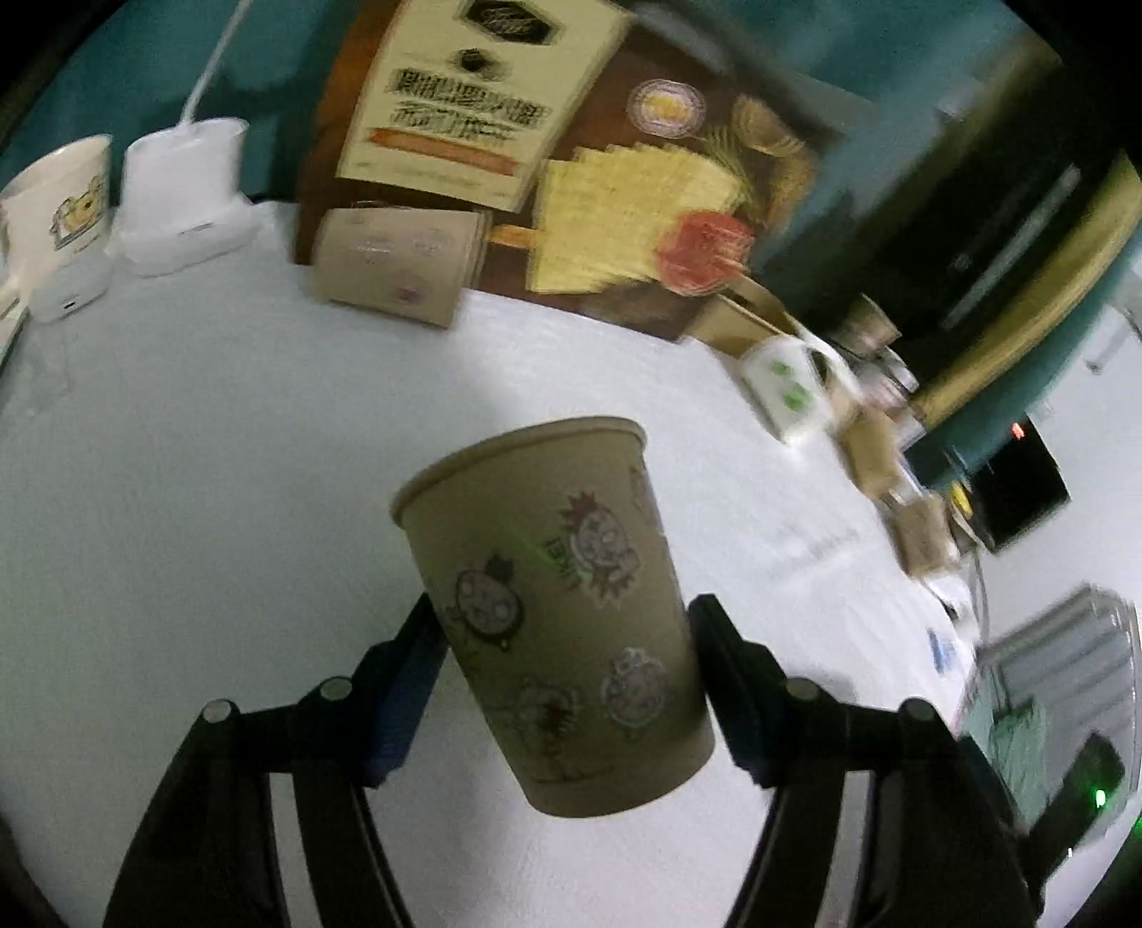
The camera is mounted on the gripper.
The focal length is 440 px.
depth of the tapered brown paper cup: 8.0 cm.
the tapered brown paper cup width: 5.3 cm.
